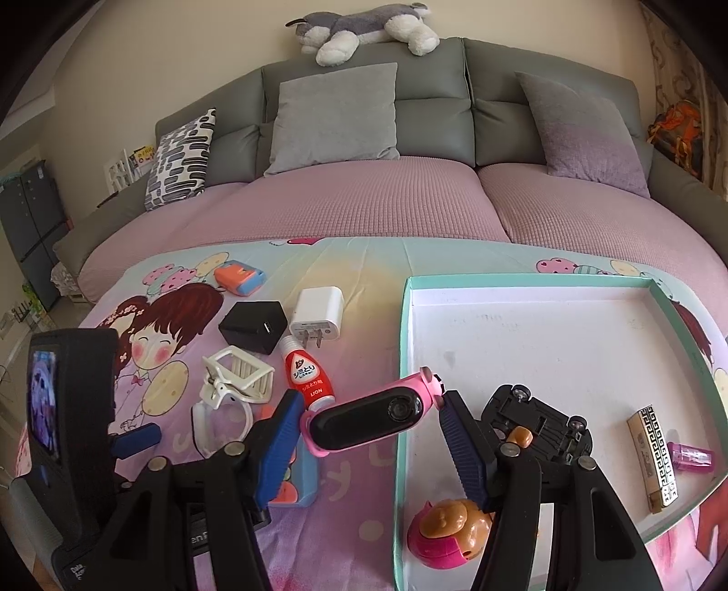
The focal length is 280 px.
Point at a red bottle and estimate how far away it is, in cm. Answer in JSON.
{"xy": [304, 374], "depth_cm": 19.4}
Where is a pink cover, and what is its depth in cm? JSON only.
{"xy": [542, 210], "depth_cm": 40.1}
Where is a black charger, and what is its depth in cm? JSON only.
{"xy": [254, 327], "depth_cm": 22.0}
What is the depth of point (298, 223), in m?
0.444
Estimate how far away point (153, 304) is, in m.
0.309
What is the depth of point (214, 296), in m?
0.307
